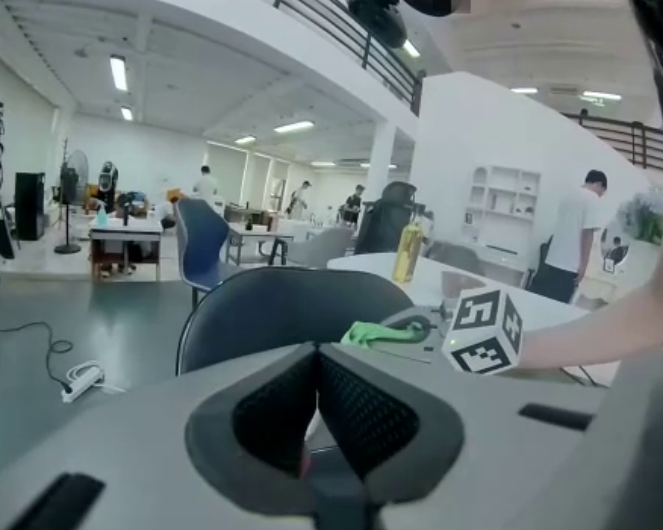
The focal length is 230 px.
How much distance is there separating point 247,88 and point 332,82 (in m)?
1.64

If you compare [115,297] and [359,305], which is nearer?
[359,305]

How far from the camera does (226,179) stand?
5470 mm

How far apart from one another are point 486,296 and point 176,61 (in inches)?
151.35

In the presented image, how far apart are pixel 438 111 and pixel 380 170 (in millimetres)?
1646

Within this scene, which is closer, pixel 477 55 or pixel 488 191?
pixel 488 191

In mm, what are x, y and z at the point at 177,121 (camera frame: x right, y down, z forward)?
(-3718, -3410, 4159)

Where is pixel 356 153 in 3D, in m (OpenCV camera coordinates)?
(0.706, -2.950, 5.641)

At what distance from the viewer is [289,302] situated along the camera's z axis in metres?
0.36

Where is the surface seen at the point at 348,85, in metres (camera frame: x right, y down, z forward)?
(0.251, -2.146, 2.261)

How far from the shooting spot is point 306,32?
5.394 feet

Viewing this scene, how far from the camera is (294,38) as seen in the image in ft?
5.25

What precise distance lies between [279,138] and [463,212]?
4474mm

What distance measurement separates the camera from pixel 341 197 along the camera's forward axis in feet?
20.59

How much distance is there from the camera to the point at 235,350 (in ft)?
1.01

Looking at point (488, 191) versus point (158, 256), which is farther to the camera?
point (488, 191)

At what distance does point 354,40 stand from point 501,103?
95.24 inches

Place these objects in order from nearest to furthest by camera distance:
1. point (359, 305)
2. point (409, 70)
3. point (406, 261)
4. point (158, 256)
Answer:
1. point (359, 305)
2. point (406, 261)
3. point (158, 256)
4. point (409, 70)

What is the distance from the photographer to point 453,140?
315.9 centimetres

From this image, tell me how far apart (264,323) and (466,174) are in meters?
3.78

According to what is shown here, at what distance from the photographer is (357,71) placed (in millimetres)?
2273

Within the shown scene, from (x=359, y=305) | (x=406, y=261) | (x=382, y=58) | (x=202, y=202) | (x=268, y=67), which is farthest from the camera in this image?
(x=382, y=58)

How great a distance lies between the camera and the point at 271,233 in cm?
231.1
